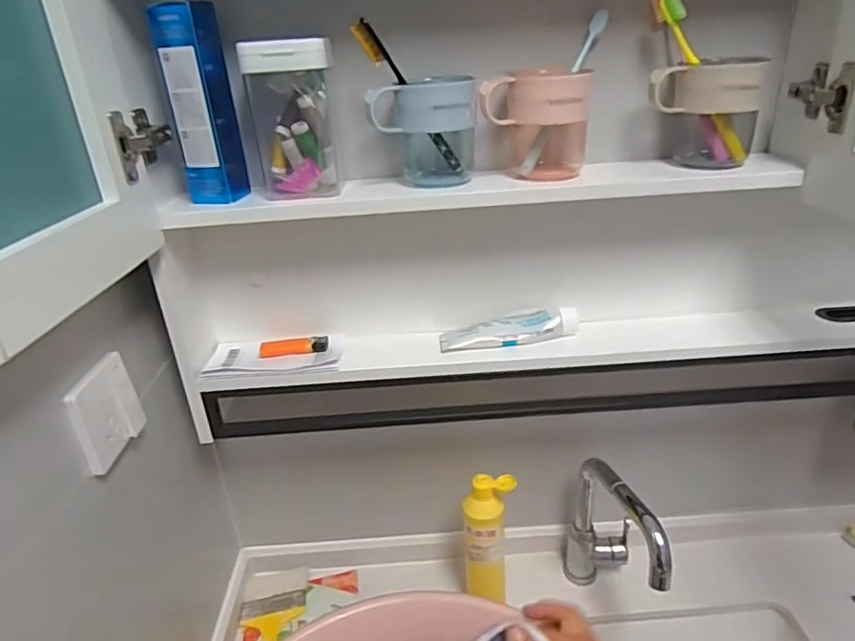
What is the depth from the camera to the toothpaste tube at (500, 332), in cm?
69.0
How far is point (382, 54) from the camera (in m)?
0.570
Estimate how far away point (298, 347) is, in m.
0.695
